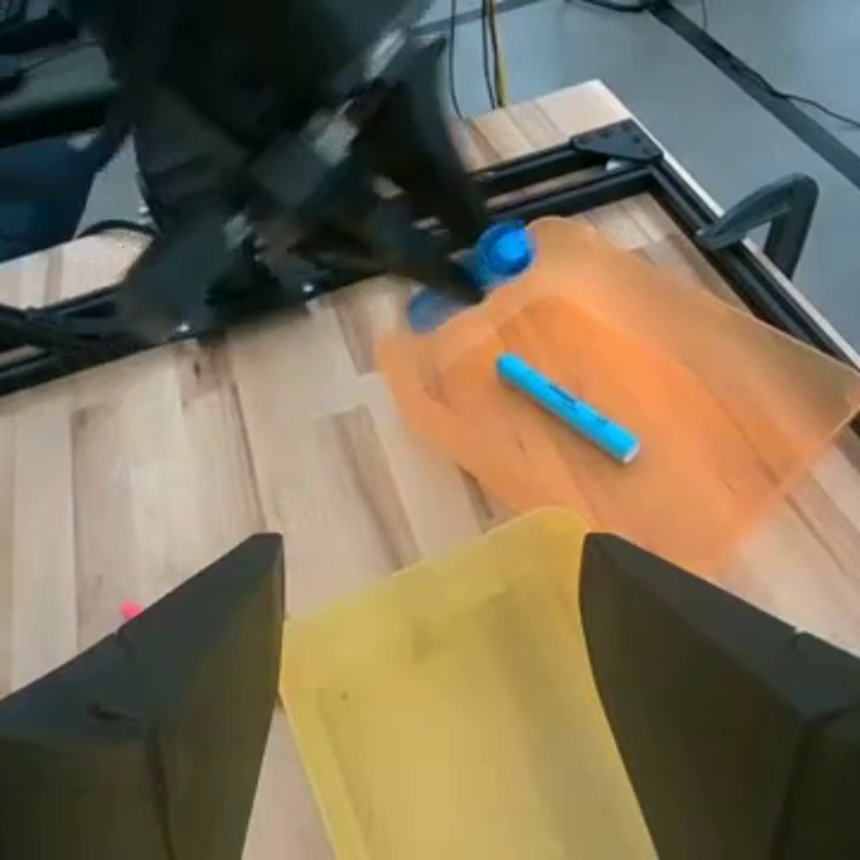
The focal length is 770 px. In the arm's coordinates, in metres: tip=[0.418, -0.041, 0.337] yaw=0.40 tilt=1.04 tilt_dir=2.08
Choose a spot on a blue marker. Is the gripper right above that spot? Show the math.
Blue marker: at (593, 426)
Where the gripper would land: below the picture
Error right in the picture ≈ 0.084 m
Error up in the picture ≈ 0.274 m
Picture right, in the arm's axes = (cos(yaw), sin(yaw)) = (cos(0.40), sin(0.40)) = (0.921, 0.389)
Picture up, in the arm's axes = (-sin(yaw), cos(yaw)) = (-0.389, 0.921)
Move = error right · picture right + error up · picture up = 0.084 · (0.921, 0.389) + 0.274 · (-0.389, 0.921) = (-0.029, 0.285) m
Target = tip + move = (0.418, -0.041) + (-0.029, 0.285) = (0.389, 0.244) m
Length of the move = √((-0.029)² + 0.285²) = 0.286 m
Lined up (within 0.02 m)? 0.286 ≥ 0.02, so no
